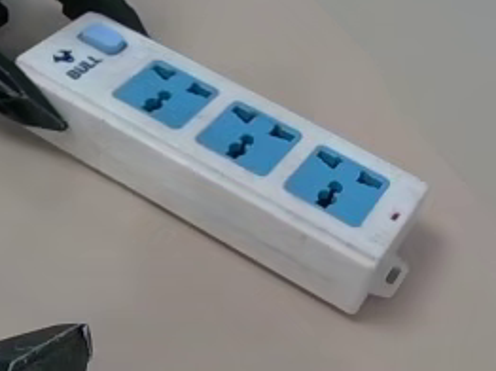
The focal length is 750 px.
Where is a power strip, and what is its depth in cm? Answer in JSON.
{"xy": [315, 207], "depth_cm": 29.4}
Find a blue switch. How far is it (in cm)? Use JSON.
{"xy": [99, 36], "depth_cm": 33.2}
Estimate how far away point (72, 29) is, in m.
0.338
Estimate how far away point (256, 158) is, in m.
0.305
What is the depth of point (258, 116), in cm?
32.1
